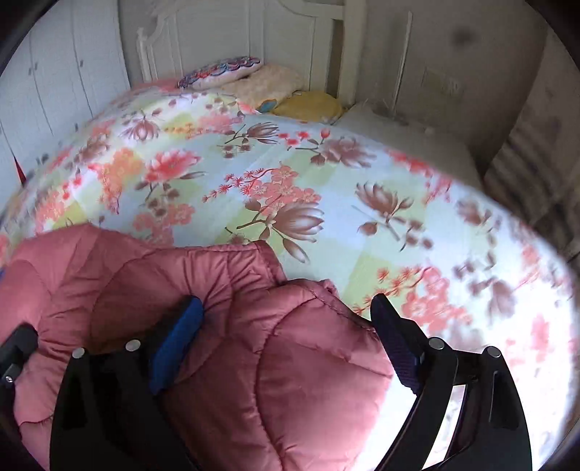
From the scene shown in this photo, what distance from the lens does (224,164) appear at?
265 mm

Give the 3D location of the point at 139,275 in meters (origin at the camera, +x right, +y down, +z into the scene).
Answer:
(-0.097, 0.022, 0.119)

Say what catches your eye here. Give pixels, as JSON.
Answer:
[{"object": "jacket", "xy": [225, 344]}]

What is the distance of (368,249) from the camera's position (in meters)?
0.195

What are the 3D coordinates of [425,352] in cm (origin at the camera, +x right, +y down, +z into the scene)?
(5.2, 4.4, 6.9)

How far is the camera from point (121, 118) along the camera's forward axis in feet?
0.921

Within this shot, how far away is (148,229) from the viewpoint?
0.203 meters

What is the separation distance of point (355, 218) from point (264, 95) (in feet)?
2.362

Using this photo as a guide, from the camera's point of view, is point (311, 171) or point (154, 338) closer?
point (154, 338)

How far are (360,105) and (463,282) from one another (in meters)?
0.879

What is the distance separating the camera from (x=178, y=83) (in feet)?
2.255

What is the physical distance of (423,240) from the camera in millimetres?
203

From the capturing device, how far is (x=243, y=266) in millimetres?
134

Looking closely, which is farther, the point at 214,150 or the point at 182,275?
the point at 214,150

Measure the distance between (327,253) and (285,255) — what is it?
36 millimetres

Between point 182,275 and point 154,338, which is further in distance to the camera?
point 182,275

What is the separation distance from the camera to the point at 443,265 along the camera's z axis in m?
0.186

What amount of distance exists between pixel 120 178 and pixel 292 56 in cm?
91.2
